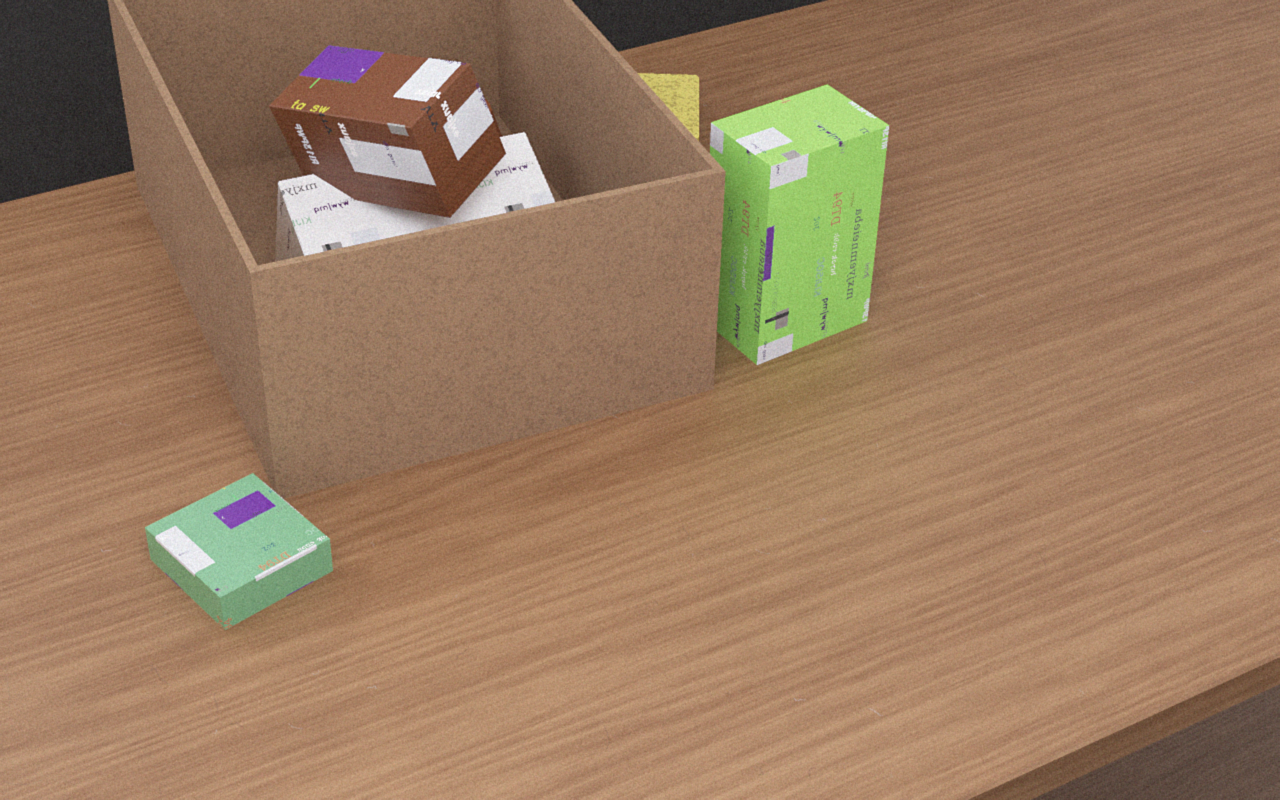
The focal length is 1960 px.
Prompt: Measure how far the box seen at <390, 128> and point <353, 360> are from each other. Answer in centimeters. Just the number.
Response: 15

Prompt: Say the depth of point <495, 220>. Answer in centimeters. Just the number.
Response: 116

Prompt: The box seen at <390, 128> — depth (centimeters)? Just the number.
Response: 121

Prompt: how far away is point <353, 360> from the camera in this shot
Answer in centimeters. Just the number.
Response: 118

Prompt: Which is nearer in depth, point <1094, 671> or point <815, 376>?
Response: point <1094, 671>

